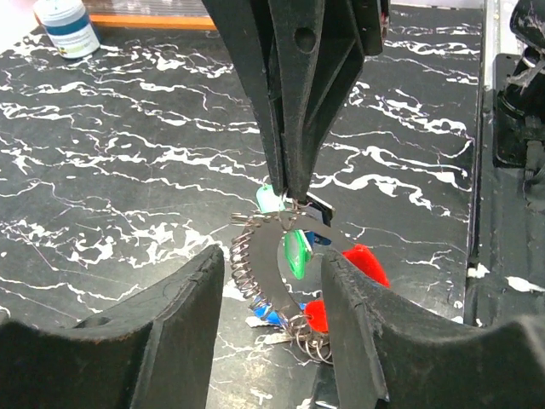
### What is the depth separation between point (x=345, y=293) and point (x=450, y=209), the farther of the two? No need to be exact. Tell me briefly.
Around 0.25 m deeper.

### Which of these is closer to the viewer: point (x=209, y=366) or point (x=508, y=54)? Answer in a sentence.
Pretty sure it's point (x=209, y=366).

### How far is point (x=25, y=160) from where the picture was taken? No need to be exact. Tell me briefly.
Approximately 0.43 m.

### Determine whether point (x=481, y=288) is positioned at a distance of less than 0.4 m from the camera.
Yes

